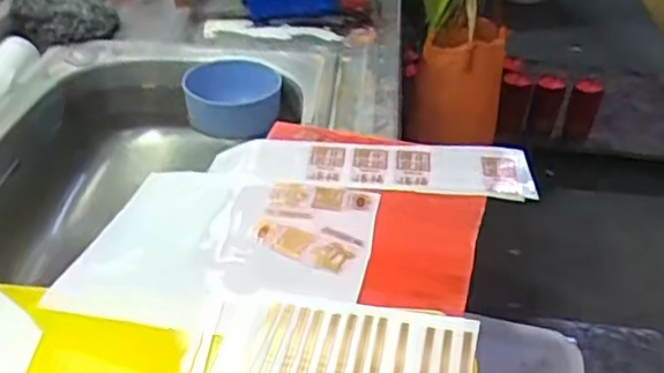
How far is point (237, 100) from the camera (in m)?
0.768
